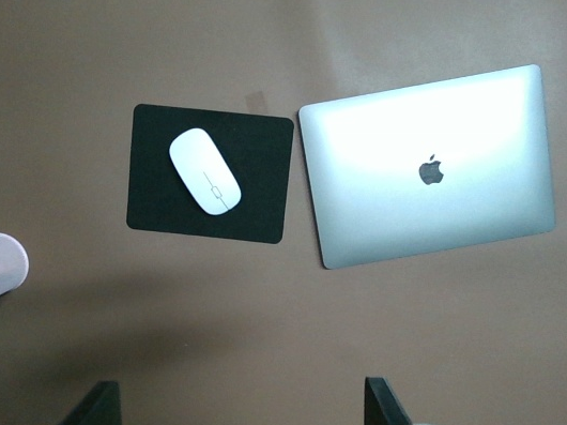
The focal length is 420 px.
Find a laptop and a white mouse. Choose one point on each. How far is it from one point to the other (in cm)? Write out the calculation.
Laptop: pixel (432, 167), depth ≈ 52.0 cm
White mouse: pixel (207, 176), depth ≈ 51.3 cm
Gap across the image ≈ 28.3 cm
Depth gap = 52.0 - 51.3 = 0.7 cm
Total distance = √(gap across the image² + depth gap²) = √(28.3² + 0.7²) = 28.3 cm
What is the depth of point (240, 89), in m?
0.520
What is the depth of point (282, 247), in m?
0.545
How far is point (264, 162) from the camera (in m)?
0.531
